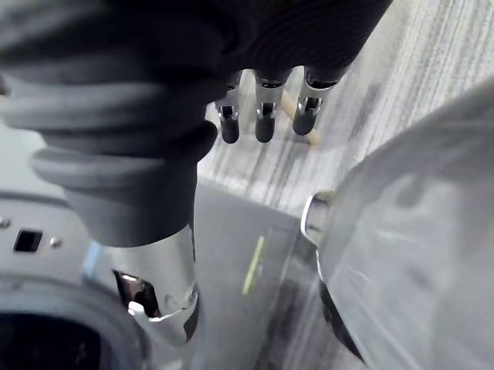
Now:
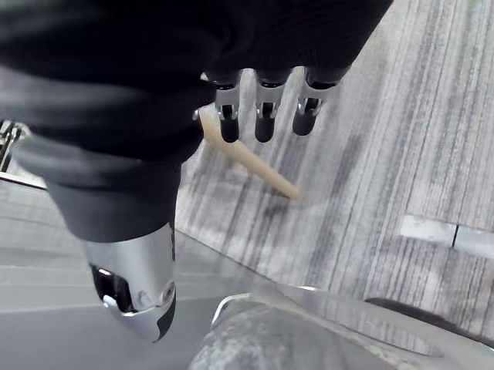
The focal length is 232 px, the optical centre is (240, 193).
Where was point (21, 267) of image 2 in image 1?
hidden
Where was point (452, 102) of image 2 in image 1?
[464, 52]
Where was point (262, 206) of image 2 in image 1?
[284, 153]
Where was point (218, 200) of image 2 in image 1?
[241, 150]
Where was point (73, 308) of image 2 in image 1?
hidden
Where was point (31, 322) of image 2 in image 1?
hidden
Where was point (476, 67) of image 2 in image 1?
[488, 20]
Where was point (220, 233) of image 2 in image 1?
[244, 179]
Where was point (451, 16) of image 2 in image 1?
out of view
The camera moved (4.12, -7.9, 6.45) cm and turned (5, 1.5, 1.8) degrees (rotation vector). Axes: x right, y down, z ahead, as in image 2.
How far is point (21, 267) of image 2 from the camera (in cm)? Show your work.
Same point in image 1: hidden, so can't triangulate
Estimated depth ~ 23.2 cm
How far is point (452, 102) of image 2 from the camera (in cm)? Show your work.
Same point in image 1: (464, 52)
Lens distortion: too large to triangulate
Estimated depth ~ 34.3 cm
